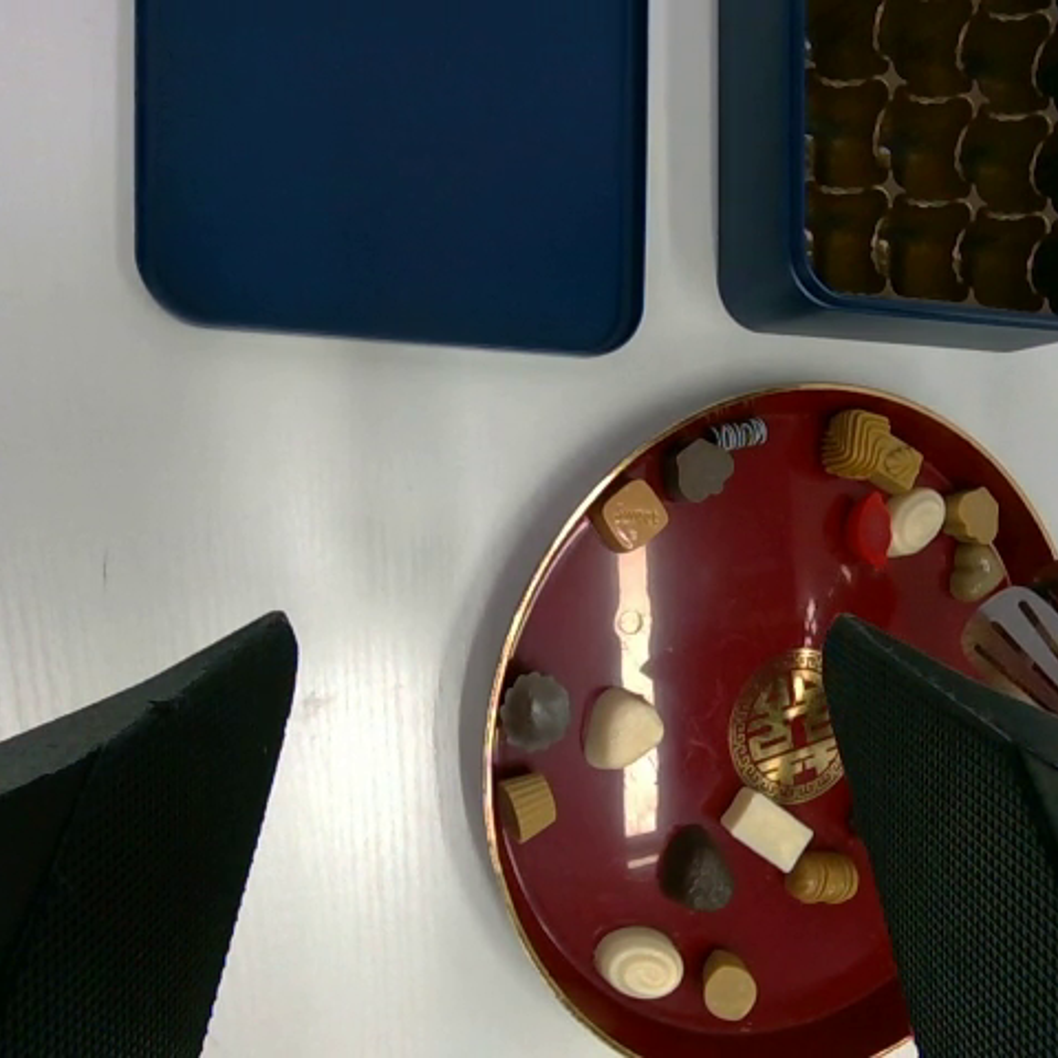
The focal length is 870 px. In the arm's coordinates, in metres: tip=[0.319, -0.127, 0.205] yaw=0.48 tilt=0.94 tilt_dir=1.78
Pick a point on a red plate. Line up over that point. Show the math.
Red plate: at (710, 618)
Spot straight below the gripper: (391, 589)
Offset right in the picture ≈ 0.135 m
Offset up in the picture ≈ -0.014 m
Picture right, in the arm's axes = (cos(yaw), sin(yaw)) = (cos(0.48), sin(0.48)) = (0.887, 0.462)
Picture up, in the arm's axes = (-sin(yaw), cos(yaw)) = (-0.462, 0.887)
Move = offset right * picture right + offset up * picture up = 0.135 * (0.887, 0.462) + (-0.014) * (-0.462, 0.887) = (0.126, 0.050) m
Target = tip + move = (0.319, -0.127) + (0.126, 0.050) = (0.445, -0.077) m
Distance to move = sqrt(0.126^2 + 0.050^2) = 0.136 m
Lined up before moving (within 0.02 m)? 0.136 >= 0.02, so no
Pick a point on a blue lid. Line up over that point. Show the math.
Blue lid: at (415, 170)
Spot straight below the gripper: (391, 589)
Offset right in the picture ≈ 0.008 m
Offset up in the picture ≈ 0.160 m
Picture right, in the arm's axes = (cos(yaw), sin(yaw)) = (cos(0.48), sin(0.48)) = (0.887, 0.462)
Picture up, in the arm's axes = (-sin(yaw), cos(yaw)) = (-0.462, 0.887)
Move = offset right * picture right + offset up * picture up = 0.008 * (0.887, 0.462) + 0.160 * (-0.462, 0.887) = (-0.067, 0.146) m
Target = tip + move = (0.319, -0.127) + (-0.067, 0.146) = (0.252, 0.019) m
Distance to move = sqrt((-0.067)^2 + 0.146^2) = 0.161 m
Lined up before moving (within 0.02 m)? 0.161 >= 0.02, so no
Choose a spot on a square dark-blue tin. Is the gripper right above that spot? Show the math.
Square dark-blue tin: at (935, 164)
Spot straight below the gripper: (391, 589)
Offset right in the picture ≈ 0.214 m
Offset up in the picture ≈ 0.174 m
Picture right, in the arm's axes = (cos(yaw), sin(yaw)) = (cos(0.48), sin(0.48)) = (0.887, 0.462)
Picture up, in the arm's axes = (-sin(yaw), cos(yaw)) = (-0.462, 0.887)
Move = offset right * picture right + offset up * picture up = 0.214 * (0.887, 0.462) + 0.174 * (-0.462, 0.887) = (0.109, 0.253) m
Target = tip + move = (0.319, -0.127) + (0.109, 0.253) = (0.428, 0.126) m
Distance to move = sqrt(0.109^2 + 0.253^2) = 0.275 m
Lined up (within 0.02 m)? 0.275 >= 0.02, so no
